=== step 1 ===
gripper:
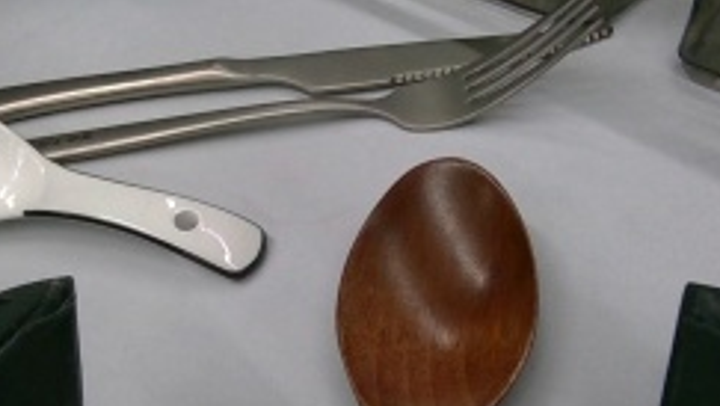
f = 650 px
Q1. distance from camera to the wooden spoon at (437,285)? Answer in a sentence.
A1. The camera is 138 millimetres from the wooden spoon at (437,285).

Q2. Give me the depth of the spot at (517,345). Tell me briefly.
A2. About 128 millimetres.

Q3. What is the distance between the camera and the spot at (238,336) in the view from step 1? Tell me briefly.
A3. Estimated at 147 millimetres.

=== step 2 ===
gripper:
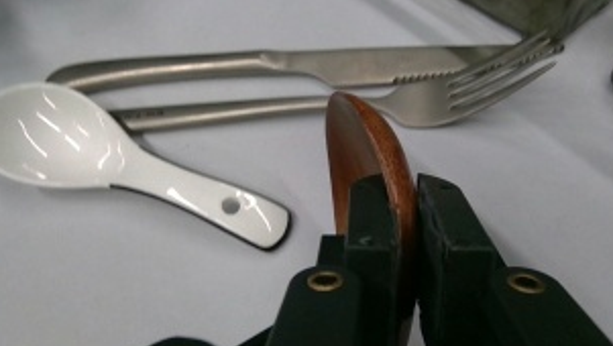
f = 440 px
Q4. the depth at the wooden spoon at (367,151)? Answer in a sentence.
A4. The depth is 100 millimetres.

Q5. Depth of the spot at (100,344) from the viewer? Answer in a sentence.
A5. I'd say 149 millimetres.

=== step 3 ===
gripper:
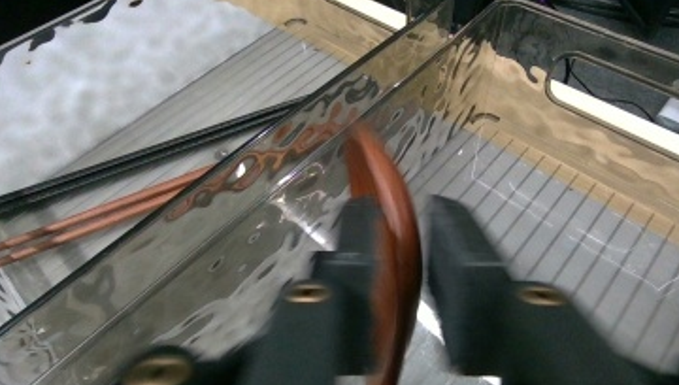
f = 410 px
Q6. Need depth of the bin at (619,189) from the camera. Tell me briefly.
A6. Depth: 206 millimetres.

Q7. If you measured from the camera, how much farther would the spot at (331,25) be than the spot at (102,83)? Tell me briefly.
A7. 41 millimetres behind.

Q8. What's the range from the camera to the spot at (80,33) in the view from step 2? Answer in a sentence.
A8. It's 247 millimetres away.

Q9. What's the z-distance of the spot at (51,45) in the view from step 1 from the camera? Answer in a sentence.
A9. The camera is 256 millimetres from the spot at (51,45) in the view from step 1.

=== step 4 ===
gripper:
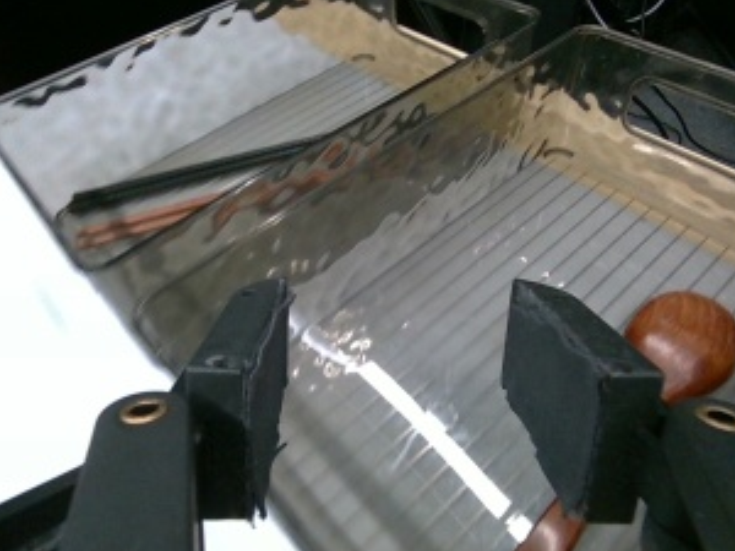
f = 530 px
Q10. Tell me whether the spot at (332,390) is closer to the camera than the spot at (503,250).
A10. Yes.

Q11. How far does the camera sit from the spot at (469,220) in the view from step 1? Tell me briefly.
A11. Close to 146 millimetres.

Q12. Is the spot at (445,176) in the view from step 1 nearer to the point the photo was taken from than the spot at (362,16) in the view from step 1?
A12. Yes.

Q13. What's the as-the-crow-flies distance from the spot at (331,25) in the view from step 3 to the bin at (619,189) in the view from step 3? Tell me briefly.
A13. About 215 millimetres apart.

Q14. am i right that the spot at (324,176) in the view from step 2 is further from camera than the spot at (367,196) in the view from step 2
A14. Yes.

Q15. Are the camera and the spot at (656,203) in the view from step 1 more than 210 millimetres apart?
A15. No.

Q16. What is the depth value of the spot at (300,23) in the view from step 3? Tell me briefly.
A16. 324 millimetres or so.

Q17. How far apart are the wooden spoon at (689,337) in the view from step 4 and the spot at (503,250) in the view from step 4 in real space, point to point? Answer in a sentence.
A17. My estimate is 92 millimetres.

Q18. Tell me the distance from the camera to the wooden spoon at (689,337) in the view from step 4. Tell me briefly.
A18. 221 millimetres from the camera.

